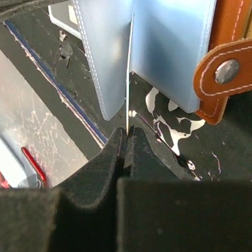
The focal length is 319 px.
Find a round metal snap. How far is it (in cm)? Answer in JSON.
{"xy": [227, 71], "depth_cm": 10.9}
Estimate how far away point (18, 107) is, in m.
0.449
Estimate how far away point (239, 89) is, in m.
0.118
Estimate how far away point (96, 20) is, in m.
0.133
